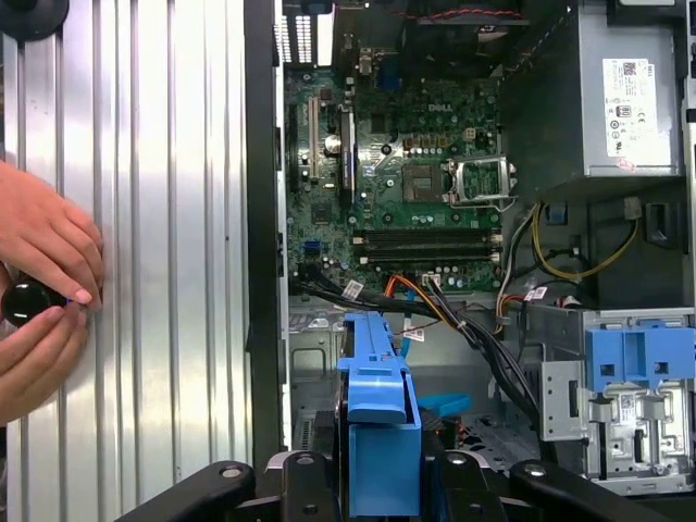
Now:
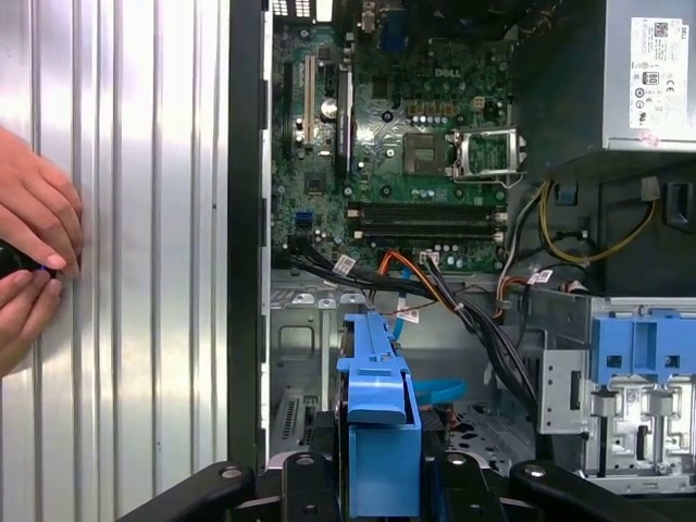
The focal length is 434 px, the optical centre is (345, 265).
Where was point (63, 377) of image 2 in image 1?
[87, 405]
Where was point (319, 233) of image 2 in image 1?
[326, 260]
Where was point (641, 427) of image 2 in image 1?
[637, 431]
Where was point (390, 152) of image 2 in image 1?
[391, 182]
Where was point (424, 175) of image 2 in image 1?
[423, 202]
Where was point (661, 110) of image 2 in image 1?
[635, 139]
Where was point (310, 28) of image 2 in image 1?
[312, 72]
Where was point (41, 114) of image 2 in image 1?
[65, 159]
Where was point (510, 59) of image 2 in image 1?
[497, 93]
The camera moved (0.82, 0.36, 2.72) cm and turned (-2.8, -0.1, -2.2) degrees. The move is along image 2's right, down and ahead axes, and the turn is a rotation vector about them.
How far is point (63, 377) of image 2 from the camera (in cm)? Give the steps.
In image 1: (87, 405)
Lens distortion: small
With the camera's turn undone = (87, 405) rotated by (2.8, 0.1, 2.2) degrees = (87, 372)
Parallax in x = 87 − 63 = 24 px
Pixels from centre = 87 − 345 = -258 px
Depth = (focal length × move right − pixels from centre × move ahead) / parallax = (434 × 0.82 − (-258) × 2.72) / 24 = (355.88 − (-701.76)) / 24 = 1057.64 / 24 = 44.1 cm
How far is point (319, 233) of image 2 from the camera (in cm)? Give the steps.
In image 1: (326, 260)
Lens distortion: small
With the camera's turn undone = (326, 260) rotated by (2.8, 0.1, 2.2) degrees = (327, 238)
Parallax in x = 327 − 319 = 8 px, too small to triangulate
Depth ≈ 43.0 cm
